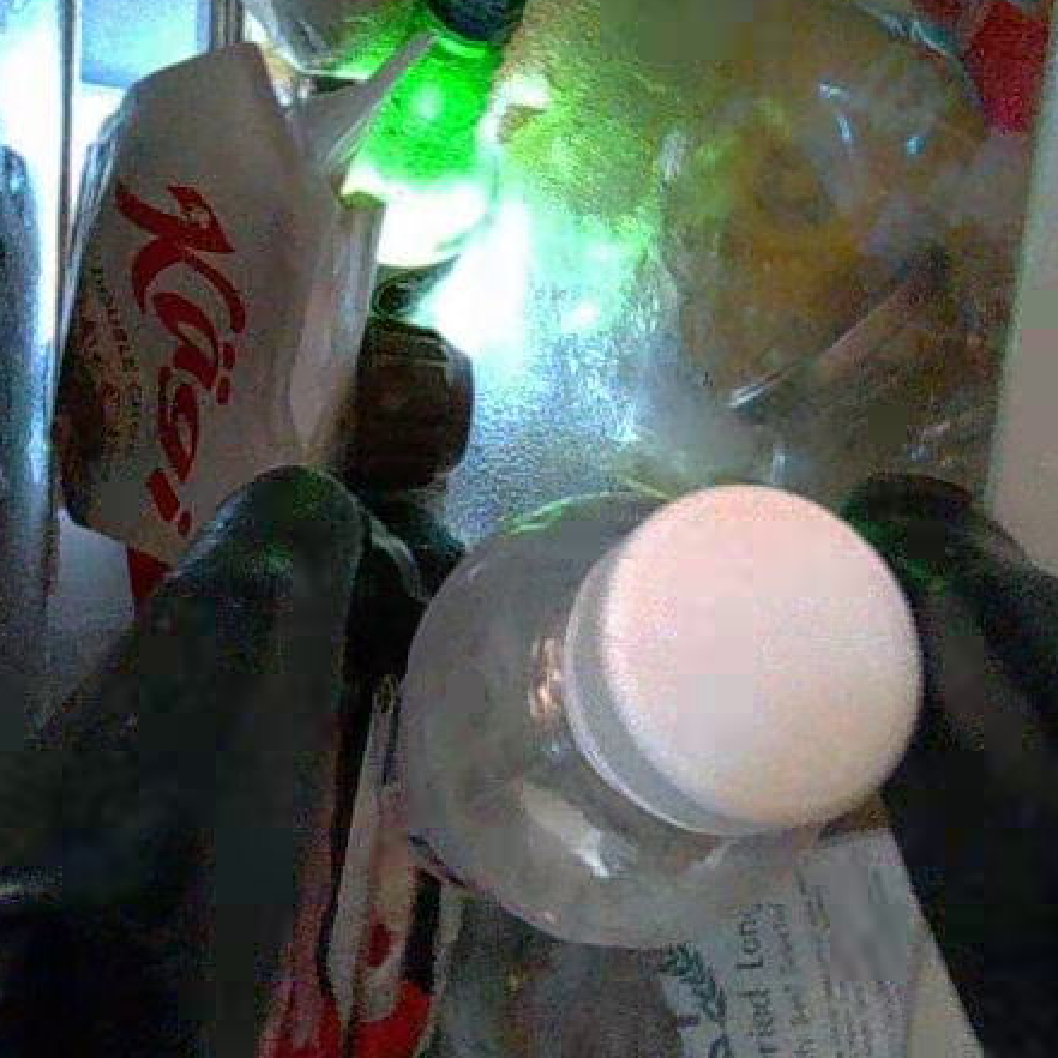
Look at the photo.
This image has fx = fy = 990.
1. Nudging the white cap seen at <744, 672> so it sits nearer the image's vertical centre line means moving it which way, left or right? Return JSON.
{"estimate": "left"}
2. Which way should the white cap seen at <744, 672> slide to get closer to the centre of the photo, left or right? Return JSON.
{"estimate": "left"}
